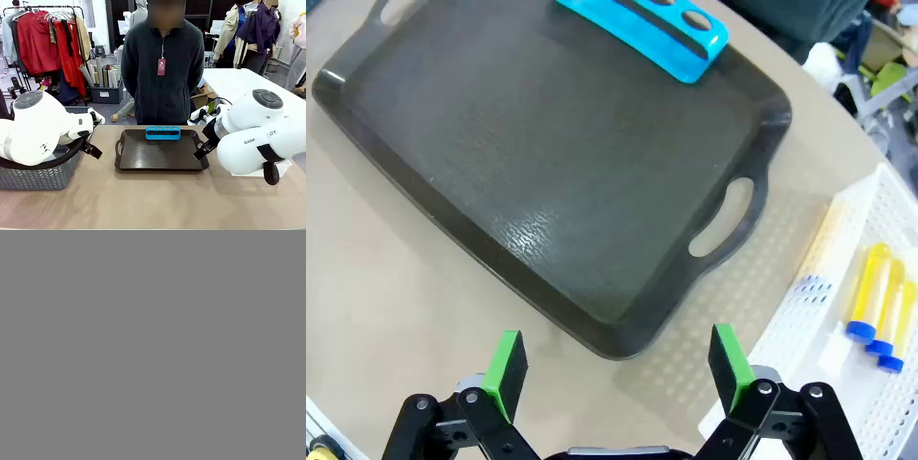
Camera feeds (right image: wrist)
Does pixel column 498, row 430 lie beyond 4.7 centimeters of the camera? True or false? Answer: true
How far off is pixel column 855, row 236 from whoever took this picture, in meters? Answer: approximately 0.228 meters
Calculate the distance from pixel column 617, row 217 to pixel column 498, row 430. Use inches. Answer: approximately 8.0 inches
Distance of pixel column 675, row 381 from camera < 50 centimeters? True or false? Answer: true
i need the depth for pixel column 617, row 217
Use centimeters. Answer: approximately 26.8 centimeters
